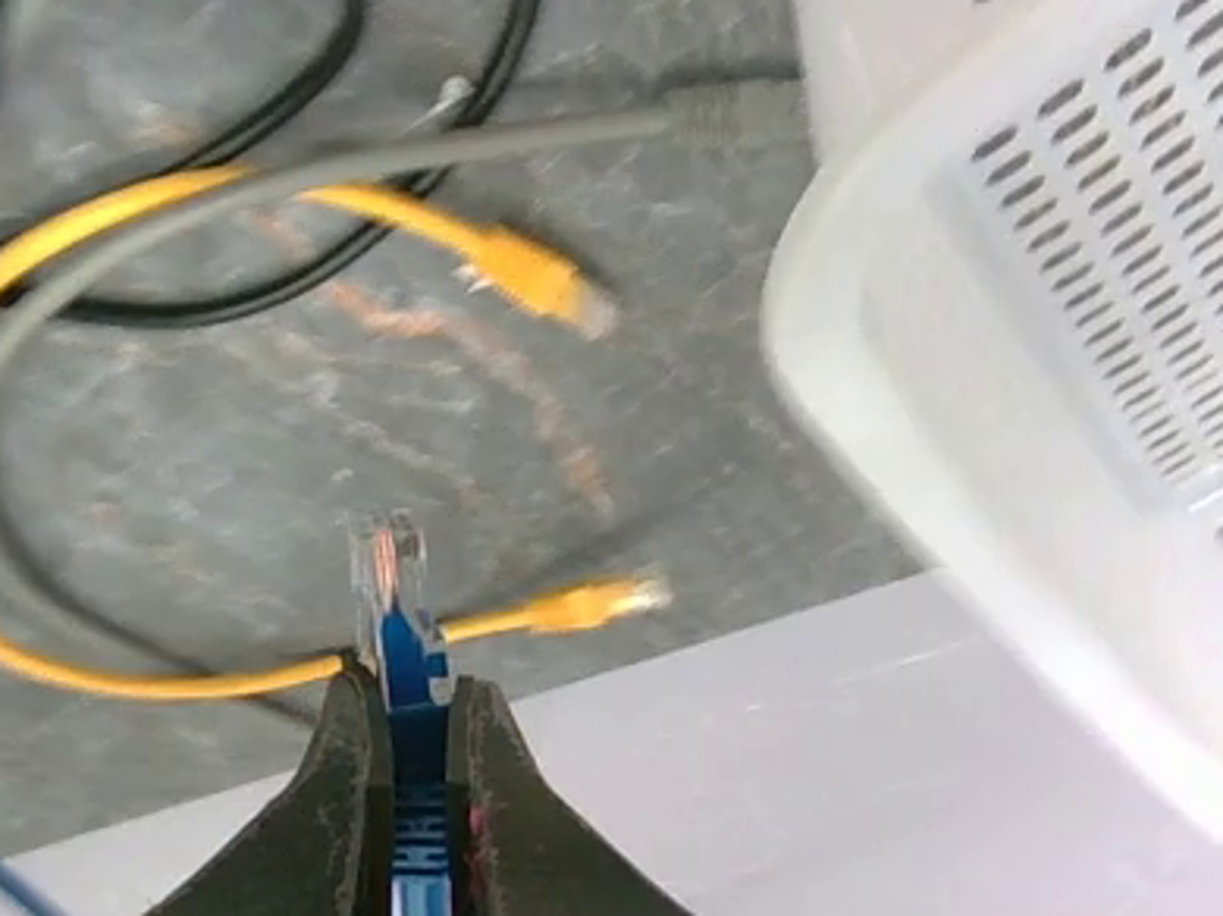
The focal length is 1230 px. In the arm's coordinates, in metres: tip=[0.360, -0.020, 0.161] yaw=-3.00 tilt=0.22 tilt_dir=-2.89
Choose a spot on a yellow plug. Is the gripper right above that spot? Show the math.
Yellow plug: pixel (544, 280)
Where the gripper would land: (266, 100)
Gap right in the image: about 0.059 m
Gap up in the image: about -0.049 m
Image right, in the arm's axes = (cos(yaw), sin(yaw)) = (cos(-3.00), sin(-3.00)) = (-0.990, -0.141)
Image up, in the arm's axes = (-sin(yaw), cos(yaw)) = (0.141, -0.990)
Move = gap right * image right + gap up * image up = 0.059 * (-0.990, -0.141) + (-0.049) * (0.141, -0.990) = (-0.065, 0.040) m
Target = tip + move = (0.360, -0.020) + (-0.065, 0.040) = (0.295, 0.020) m
Distance to move = sqrt((-0.065)^2 + 0.040^2) = 0.076 m
Lined up (within 0.02 m)? 0.076 >= 0.02, so no
